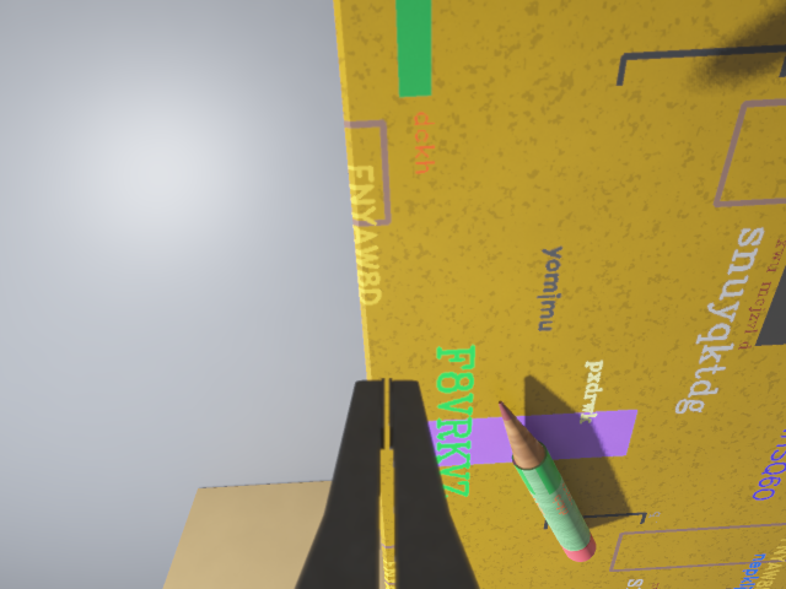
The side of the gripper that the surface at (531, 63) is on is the right.
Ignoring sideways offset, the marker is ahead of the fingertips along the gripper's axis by 0.052 metres.
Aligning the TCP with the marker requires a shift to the right.
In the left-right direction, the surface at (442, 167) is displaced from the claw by 0.018 metres to the right.
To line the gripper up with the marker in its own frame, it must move 0.099 metres down.
